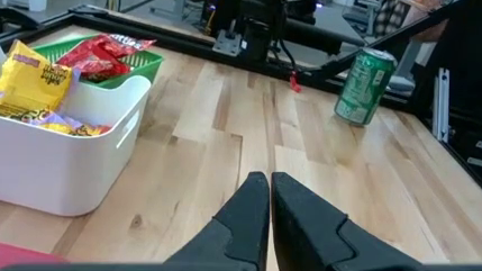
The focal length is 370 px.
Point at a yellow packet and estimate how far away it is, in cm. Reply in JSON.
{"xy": [35, 80], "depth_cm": 34.2}
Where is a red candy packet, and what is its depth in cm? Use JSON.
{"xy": [102, 46], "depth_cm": 47.3}
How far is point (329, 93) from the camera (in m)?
0.747
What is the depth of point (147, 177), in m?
0.361
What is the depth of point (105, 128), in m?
0.378
